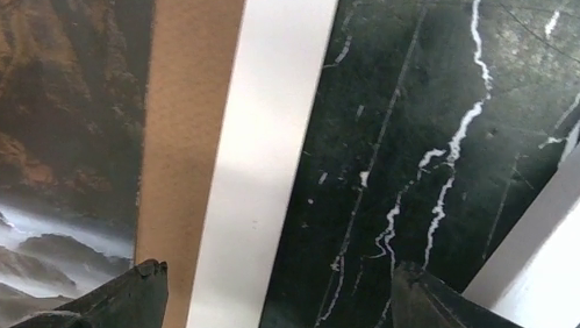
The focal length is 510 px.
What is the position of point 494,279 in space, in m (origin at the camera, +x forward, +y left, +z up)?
(0.137, -0.057, -0.032)

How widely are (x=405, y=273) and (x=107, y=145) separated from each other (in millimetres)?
103

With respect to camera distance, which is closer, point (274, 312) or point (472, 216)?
point (472, 216)

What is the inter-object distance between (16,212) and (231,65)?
9.9 cm

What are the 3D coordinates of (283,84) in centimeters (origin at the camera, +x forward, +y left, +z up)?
(14.8, 0.2, 2.3)

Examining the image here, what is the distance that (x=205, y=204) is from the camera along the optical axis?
162 mm

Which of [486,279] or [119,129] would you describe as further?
[119,129]

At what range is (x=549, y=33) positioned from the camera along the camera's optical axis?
131 mm

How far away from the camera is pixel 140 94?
0.161m

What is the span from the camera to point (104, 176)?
6.70 inches

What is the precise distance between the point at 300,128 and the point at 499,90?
5.6cm

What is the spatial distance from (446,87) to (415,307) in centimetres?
6.1

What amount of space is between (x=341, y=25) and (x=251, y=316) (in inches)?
3.78

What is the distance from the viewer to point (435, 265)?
15.0cm

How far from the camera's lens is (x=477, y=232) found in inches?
5.71

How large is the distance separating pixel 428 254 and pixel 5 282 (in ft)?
0.517

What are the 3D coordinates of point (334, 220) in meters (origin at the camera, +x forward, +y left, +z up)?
(0.155, -0.014, -0.018)

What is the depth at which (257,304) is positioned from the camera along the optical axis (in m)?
0.164

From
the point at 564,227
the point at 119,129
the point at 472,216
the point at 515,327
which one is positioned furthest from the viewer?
the point at 119,129

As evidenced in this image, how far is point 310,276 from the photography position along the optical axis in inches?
6.35

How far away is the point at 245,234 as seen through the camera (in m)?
0.160

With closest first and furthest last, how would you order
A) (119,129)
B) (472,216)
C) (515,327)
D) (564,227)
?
(515,327) < (564,227) < (472,216) < (119,129)

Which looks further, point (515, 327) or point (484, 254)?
point (484, 254)
